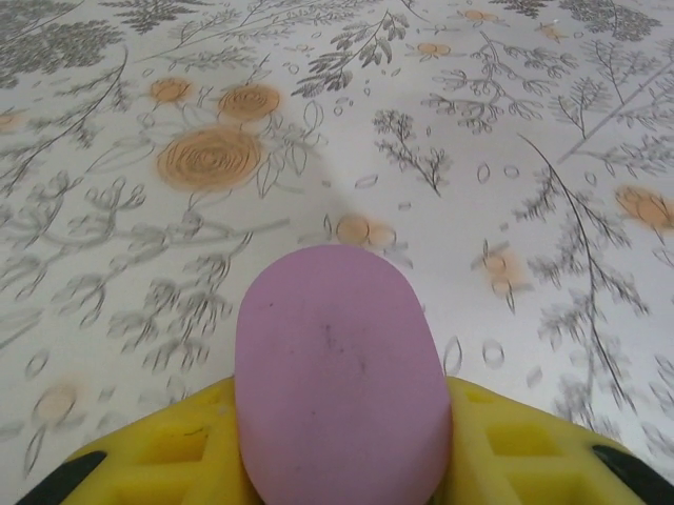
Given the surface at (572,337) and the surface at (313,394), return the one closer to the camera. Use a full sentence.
Of the surface at (572,337) and the surface at (313,394), the one in front from the camera's view is the surface at (313,394).

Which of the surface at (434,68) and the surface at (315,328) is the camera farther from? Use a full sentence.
Ranking the surface at (434,68) and the surface at (315,328) by depth, the farther comes out as the surface at (434,68).

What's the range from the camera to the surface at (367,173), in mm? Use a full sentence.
From the lens, the surface at (367,173) is about 155 millimeters away.

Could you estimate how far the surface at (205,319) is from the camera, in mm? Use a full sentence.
The surface at (205,319) lies at roughly 114 millimeters from the camera.

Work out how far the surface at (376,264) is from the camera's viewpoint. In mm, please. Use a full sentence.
The z-distance from the camera to the surface at (376,264) is 94 millimeters.

